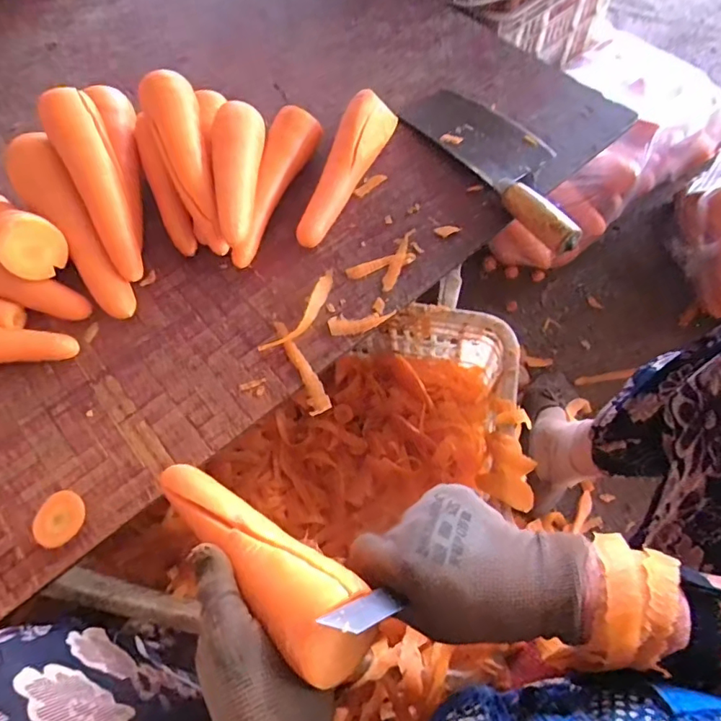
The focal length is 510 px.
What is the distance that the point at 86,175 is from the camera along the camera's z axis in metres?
0.498

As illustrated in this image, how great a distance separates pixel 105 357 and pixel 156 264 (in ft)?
0.364

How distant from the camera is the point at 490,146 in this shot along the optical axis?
0.557 m

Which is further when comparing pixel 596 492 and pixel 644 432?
pixel 596 492

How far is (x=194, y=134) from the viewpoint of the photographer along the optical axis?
0.510m

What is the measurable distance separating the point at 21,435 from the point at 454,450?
0.437 metres

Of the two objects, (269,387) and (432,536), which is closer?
(432,536)

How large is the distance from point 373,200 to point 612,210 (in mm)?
488

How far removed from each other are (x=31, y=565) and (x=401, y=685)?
31.9cm

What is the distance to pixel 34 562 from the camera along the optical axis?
1.351ft

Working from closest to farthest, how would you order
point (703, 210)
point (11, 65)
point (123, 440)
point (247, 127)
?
point (123, 440), point (247, 127), point (11, 65), point (703, 210)

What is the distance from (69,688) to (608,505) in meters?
0.697

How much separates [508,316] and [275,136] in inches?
20.01

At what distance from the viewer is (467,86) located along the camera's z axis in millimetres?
606

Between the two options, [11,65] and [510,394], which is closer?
[510,394]

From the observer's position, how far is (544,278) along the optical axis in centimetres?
90.4

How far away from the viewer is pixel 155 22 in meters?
0.710

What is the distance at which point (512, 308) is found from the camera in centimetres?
88.2

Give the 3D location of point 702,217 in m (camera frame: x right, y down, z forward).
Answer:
(0.524, -0.219, 0.779)

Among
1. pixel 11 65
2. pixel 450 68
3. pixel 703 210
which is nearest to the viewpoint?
pixel 450 68

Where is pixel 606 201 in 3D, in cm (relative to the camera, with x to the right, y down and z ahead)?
(39.4, -25.5, 81.6)

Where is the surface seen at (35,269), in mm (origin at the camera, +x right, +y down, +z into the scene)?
(-305, -86, 477)

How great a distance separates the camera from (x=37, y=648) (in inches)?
12.84
